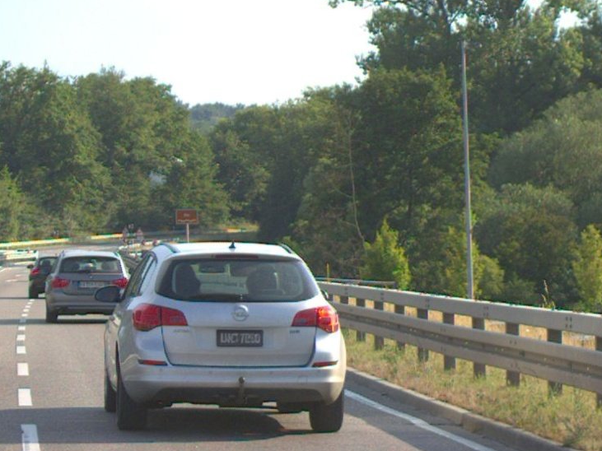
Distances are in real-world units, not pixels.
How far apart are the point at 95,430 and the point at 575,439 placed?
13.6 ft

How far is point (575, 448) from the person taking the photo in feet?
64.2

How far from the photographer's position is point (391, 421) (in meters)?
24.1

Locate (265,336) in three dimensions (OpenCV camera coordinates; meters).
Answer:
(-0.26, 0.81, 20.61)

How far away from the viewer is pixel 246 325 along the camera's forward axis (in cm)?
2062

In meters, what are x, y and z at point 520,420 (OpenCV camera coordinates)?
(1.74, 1.55, 22.56)

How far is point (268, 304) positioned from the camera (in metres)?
20.7

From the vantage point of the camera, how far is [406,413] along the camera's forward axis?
25587 mm

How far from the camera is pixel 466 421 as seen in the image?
78.7 feet

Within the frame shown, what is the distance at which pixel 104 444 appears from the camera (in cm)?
2104

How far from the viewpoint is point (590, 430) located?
20223mm

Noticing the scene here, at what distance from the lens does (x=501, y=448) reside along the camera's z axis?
21056mm

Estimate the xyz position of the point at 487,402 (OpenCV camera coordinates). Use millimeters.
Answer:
(1634, 1546, 24856)
